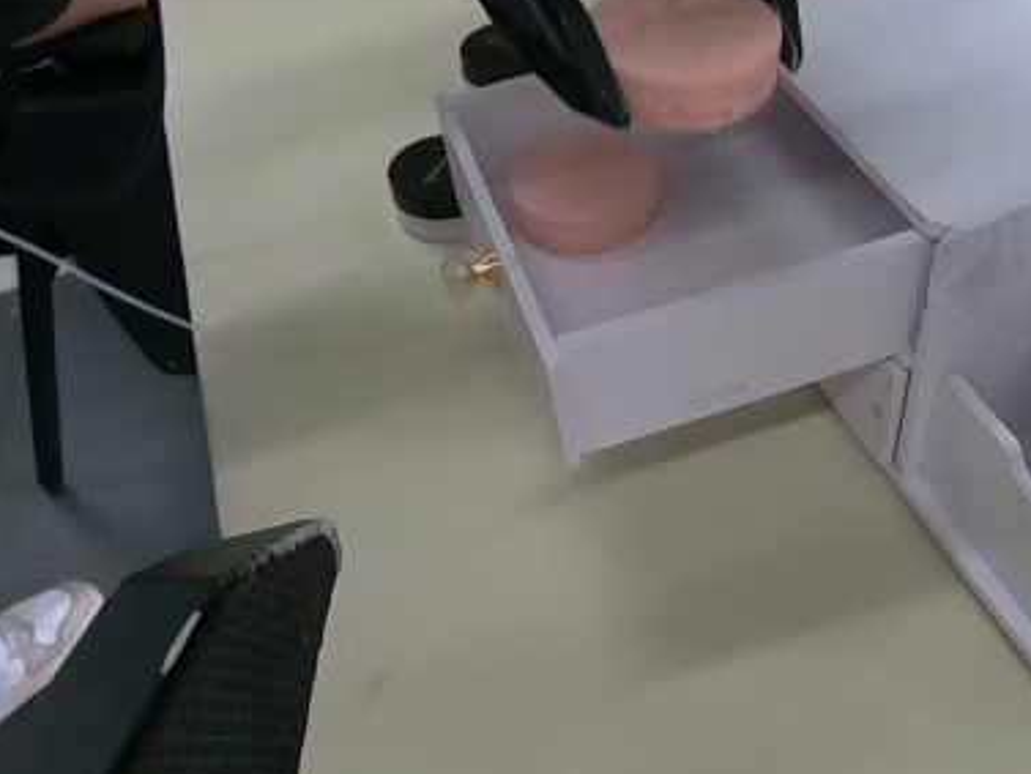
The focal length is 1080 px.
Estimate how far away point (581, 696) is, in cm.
34.5
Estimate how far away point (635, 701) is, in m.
0.343
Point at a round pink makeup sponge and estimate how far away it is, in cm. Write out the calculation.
Position in the image: (690, 39)
Edge pixels: (608, 51), (778, 51)
Apparent size = 778 - 608 = 170 px
Actual size ≈ 4.6 cm
Depth = focal length * actual size / apparent size = 1080 * 4.6 / 170 = 29.2 cm
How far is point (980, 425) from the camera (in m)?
0.328
